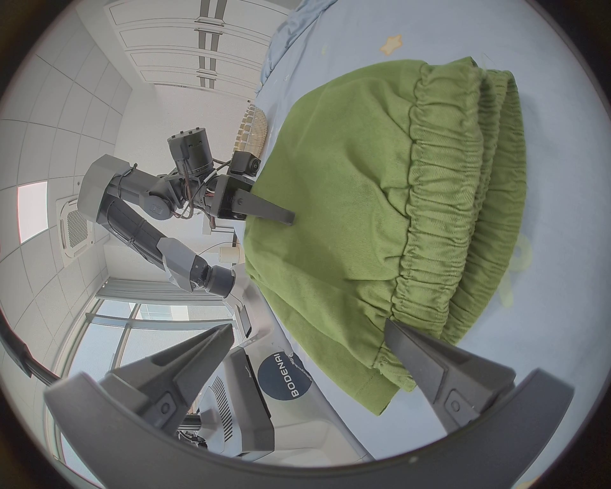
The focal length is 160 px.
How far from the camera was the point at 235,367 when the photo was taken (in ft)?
0.657

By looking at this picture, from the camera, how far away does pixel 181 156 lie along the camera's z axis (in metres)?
0.174

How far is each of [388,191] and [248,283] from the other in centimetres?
40.1

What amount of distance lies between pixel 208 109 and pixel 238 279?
2606mm

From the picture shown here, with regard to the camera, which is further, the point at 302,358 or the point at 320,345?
the point at 302,358

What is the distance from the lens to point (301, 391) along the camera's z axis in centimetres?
17.5

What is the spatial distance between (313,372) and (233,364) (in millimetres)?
121

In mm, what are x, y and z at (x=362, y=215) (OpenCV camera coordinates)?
(42, -21, 115)

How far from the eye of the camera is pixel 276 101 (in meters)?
0.422

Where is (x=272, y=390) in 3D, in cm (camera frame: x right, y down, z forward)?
(-4.3, 19.3, 17.3)

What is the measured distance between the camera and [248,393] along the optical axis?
0.544ft

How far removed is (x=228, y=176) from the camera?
16.8 cm

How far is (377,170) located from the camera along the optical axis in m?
0.102

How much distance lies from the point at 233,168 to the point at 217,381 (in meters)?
0.324

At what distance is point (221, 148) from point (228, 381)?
3.043 meters

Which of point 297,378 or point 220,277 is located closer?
point 297,378

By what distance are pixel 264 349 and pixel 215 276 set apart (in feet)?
0.874

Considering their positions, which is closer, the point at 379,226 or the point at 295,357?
the point at 379,226

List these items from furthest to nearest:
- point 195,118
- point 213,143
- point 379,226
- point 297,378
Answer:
point 213,143, point 195,118, point 297,378, point 379,226

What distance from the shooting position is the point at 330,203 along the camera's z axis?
140 mm

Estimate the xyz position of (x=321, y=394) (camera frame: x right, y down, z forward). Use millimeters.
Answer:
(22, 196, 170)

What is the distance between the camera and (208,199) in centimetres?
21.0

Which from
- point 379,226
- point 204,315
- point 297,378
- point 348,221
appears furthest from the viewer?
point 204,315
